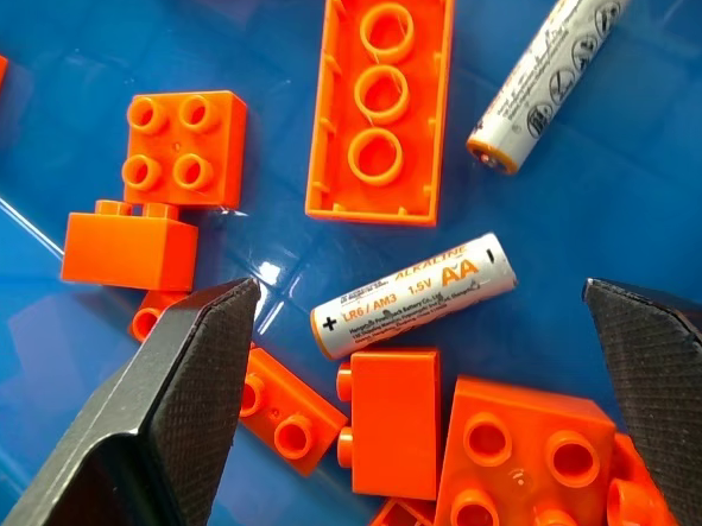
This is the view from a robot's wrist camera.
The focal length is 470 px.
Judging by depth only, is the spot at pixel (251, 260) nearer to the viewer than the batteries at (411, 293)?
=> No.
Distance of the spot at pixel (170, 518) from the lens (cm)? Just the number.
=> 6.3
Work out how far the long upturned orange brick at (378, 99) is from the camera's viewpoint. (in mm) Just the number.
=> 118
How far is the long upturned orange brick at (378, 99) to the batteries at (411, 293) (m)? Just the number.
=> 0.050
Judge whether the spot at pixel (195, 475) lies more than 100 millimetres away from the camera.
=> No.
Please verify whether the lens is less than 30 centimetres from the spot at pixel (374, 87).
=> Yes.
